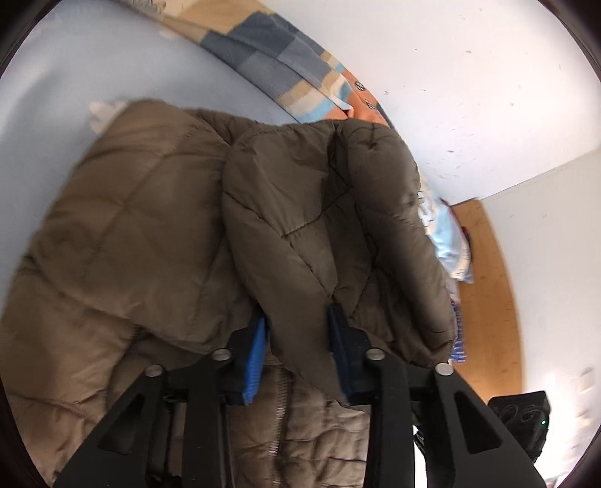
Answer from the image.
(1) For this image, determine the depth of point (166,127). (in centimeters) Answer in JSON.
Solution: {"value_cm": 15.0}
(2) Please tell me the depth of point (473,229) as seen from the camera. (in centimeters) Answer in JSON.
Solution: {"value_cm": 105.4}
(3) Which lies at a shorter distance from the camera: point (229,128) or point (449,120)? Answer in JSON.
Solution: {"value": "point (229,128)"}
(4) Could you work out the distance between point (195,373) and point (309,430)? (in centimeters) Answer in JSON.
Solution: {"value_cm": 19.5}
